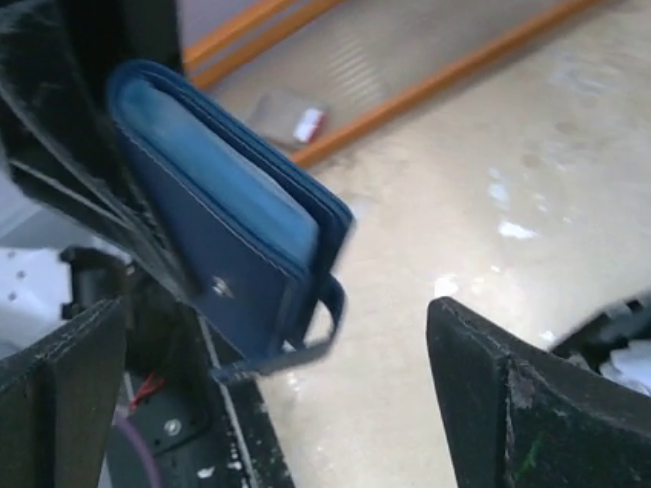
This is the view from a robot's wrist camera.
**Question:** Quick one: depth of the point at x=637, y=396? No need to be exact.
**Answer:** Close to 89 millimeters.

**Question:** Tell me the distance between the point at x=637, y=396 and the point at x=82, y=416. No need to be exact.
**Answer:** It comes to 96 millimeters.

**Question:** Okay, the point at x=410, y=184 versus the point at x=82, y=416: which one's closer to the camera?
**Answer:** Going with the point at x=82, y=416.

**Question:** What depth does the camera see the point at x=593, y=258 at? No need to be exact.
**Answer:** Approximately 457 millimeters.

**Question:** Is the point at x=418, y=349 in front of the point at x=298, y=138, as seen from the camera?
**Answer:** yes

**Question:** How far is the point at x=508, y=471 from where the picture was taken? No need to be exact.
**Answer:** That's 101 millimeters.

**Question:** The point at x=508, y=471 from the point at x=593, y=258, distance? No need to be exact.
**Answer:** Around 395 millimeters, point to point.

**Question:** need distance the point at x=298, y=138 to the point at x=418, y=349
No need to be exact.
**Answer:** My estimate is 232 millimeters.

